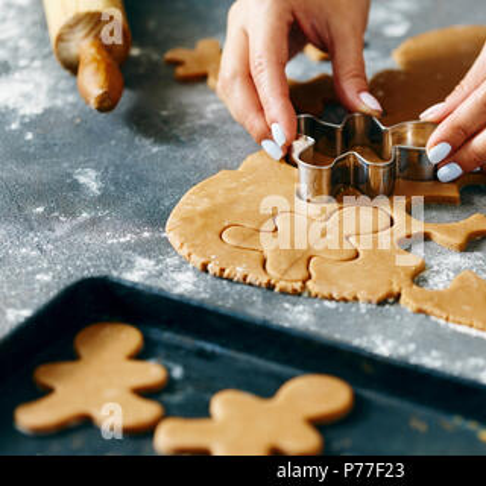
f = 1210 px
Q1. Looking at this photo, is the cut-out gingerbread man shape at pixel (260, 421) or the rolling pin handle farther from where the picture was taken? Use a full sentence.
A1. As for the cut-out gingerbread man shape at pixel (260, 421) and the rolling pin handle, the farther away is the rolling pin handle.

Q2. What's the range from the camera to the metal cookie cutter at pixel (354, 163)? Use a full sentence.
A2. The z-distance from the camera to the metal cookie cutter at pixel (354, 163) is 25.4 inches.

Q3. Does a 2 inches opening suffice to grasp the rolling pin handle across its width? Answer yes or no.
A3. Yes

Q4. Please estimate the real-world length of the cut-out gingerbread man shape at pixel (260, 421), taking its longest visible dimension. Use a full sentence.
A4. Along its longest axis, the cut-out gingerbread man shape at pixel (260, 421) measures 3.5 inches.

